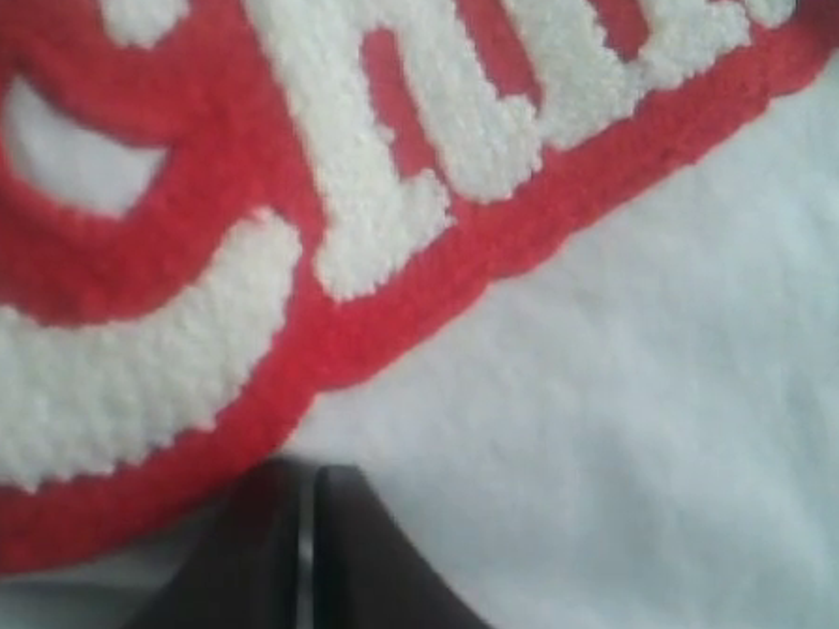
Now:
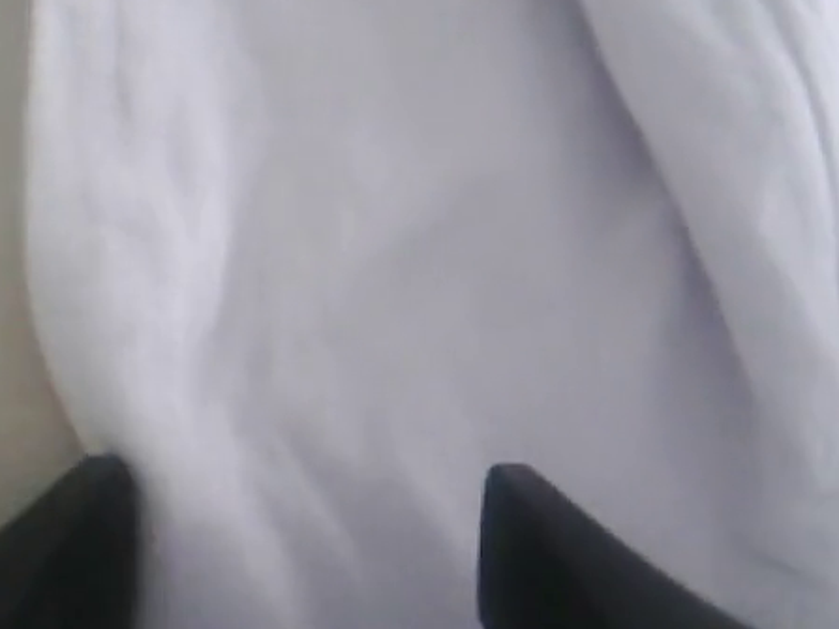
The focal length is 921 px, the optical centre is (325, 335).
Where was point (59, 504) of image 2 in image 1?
on the gripper
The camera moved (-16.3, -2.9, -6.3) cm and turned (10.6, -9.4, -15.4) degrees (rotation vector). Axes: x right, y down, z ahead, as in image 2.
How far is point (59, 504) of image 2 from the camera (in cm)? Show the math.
Same point in image 1: it moves with the camera, so can't triangulate
Depth by eye ≈ 10.7 cm
